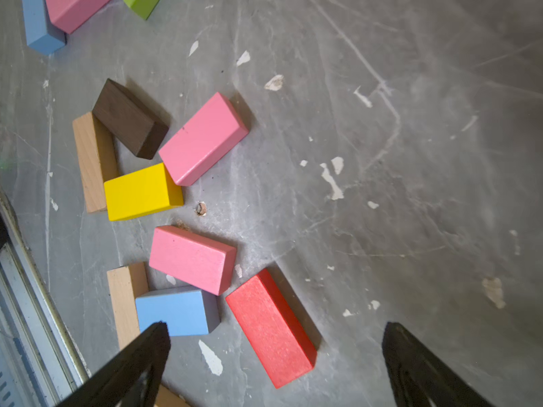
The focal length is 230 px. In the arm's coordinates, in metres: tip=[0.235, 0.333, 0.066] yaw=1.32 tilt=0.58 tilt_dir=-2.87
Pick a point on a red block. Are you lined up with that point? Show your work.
Red block: pixel (271, 327)
Going straight down, the gripper lands at: (299, 289)
Error right in the image ≈ -0.015 m
Error up in the image ≈ -0.019 m
Image right, in the arm's axes = (cos(yaw), sin(yaw)) = (cos(1.32), sin(1.32)) = (0.248, 0.969)
Image up, in the arm's axes = (-sin(yaw), cos(yaw)) = (-0.969, 0.248)
Move = error right * image right + error up * image up = -0.015 * (0.248, 0.969) + (-0.019) * (-0.969, 0.248) = (0.015, -0.019) m
New position = tip + move = (0.235, 0.333) + (0.015, -0.019) = (0.250, 0.314) m
Length of the move = sqrt(0.015^2 + (-0.019)^2) = 0.024 m
Lined up (within 0.02 m)? 0.024 >= 0.02, so no
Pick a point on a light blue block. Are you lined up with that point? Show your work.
Light blue block: pixel (185, 307)
Going straight down, the gripper lands at: (299, 289)
Error right in the image ≈ -0.079 m
Error up in the image ≈ -0.016 m
Image right, in the arm's axes = (cos(yaw), sin(yaw)) = (cos(1.32), sin(1.32)) = (0.248, 0.969)
Image up, in the arm's axes = (-sin(yaw), cos(yaw)) = (-0.969, 0.248)
Move = error right * image right + error up * image up = -0.079 * (0.248, 0.969) + (-0.016) * (-0.969, 0.248) = (-0.004, -0.081) m
New position = tip + move = (0.235, 0.333) + (-0.004, -0.081) = (0.231, 0.252) m
Length of the move = sqrt((-0.004)^2 + (-0.081)^2) = 0.081 m
Lined up (within 0.02 m)? 0.081 >= 0.02, so no
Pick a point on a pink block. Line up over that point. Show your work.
Pink block: pixel (214, 129)
Going straight down, the gripper lands at: (299, 289)
Error right in the image ≈ -0.054 m
Error up in the image ≈ 0.100 m
Image right, in the arm's axes = (cos(yaw), sin(yaw)) = (cos(1.32), sin(1.32)) = (0.248, 0.969)
Image up, in the arm's axes = (-sin(yaw), cos(yaw)) = (-0.969, 0.248)
Move = error right * image right + error up * image up = -0.054 * (0.248, 0.969) + 0.100 * (-0.969, 0.248) = (-0.110, -0.028) m
New position = tip + move = (0.235, 0.333) + (-0.110, -0.028) = (0.125, 0.305) m
Length of the move = sqrt((-0.110)^2 + (-0.028)^2) = 0.114 m
Lined up before moving (within 0.02 m)? 0.114 >= 0.02, so no
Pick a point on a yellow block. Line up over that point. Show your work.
Yellow block: pixel (145, 192)
Going straight down, the gripper lands at: (299, 289)
Error right in the image ≈ -0.115 m
Error up in the image ≈ 0.060 m
Image right, in the arm's axes = (cos(yaw), sin(yaw)) = (cos(1.32), sin(1.32)) = (0.248, 0.969)
Image up, in the arm's axes = (-sin(yaw), cos(yaw)) = (-0.969, 0.248)
Move = error right * image right + error up * image up = -0.115 * (0.248, 0.969) + 0.060 * (-0.969, 0.248) = (-0.087, -0.097) m
New position = tip + move = (0.235, 0.333) + (-0.087, -0.097) = (0.148, 0.236) m
Length of the move = sqrt((-0.087)^2 + (-0.097)^2) = 0.130 m
Lined up before moving (within 0.02 m)? 0.130 >= 0.02, so no
